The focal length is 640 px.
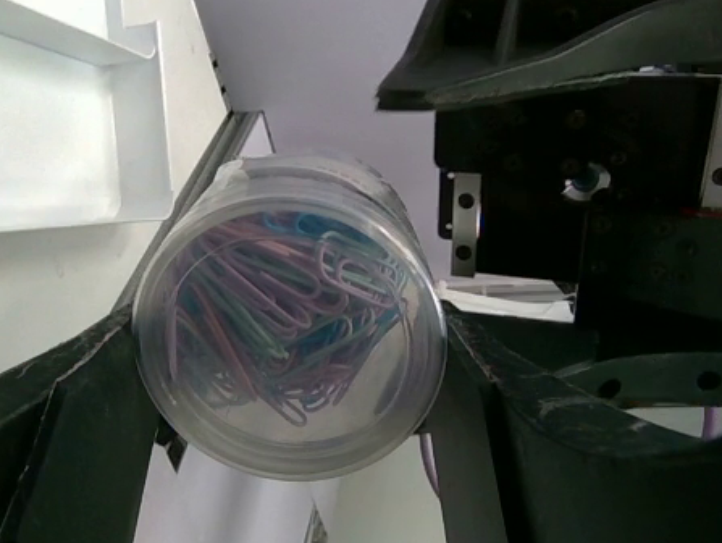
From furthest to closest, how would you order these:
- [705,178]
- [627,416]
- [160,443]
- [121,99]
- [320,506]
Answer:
[320,506] → [160,443] → [121,99] → [705,178] → [627,416]

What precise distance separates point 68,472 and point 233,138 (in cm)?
61.2

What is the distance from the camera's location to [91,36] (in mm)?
348

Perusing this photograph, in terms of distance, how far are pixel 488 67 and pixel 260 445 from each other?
0.106 meters

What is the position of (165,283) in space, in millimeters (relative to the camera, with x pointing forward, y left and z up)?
(112, 35, -2)

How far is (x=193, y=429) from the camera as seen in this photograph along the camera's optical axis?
12.0 centimetres

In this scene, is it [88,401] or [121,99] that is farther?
[121,99]

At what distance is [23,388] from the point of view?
0.286 ft

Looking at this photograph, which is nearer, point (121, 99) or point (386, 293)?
point (386, 293)

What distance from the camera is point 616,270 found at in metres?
0.214

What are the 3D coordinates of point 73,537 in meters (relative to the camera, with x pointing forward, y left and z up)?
(0.092, 0.043, -0.039)

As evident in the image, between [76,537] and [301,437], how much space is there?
1.65 inches

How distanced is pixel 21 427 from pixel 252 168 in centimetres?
6.3

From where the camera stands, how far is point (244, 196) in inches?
4.27

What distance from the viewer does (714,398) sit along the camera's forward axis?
21.1 cm

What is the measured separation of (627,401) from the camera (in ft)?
0.688

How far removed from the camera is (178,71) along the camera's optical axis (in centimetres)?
53.3

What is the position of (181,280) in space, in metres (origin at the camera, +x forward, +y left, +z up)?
(0.112, 0.032, -0.002)

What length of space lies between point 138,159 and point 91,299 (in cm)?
10.0

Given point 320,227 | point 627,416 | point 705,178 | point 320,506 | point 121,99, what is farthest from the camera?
point 320,506

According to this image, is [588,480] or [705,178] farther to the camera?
[705,178]

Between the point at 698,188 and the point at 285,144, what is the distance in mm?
594

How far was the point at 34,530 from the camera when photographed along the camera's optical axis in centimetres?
7.9
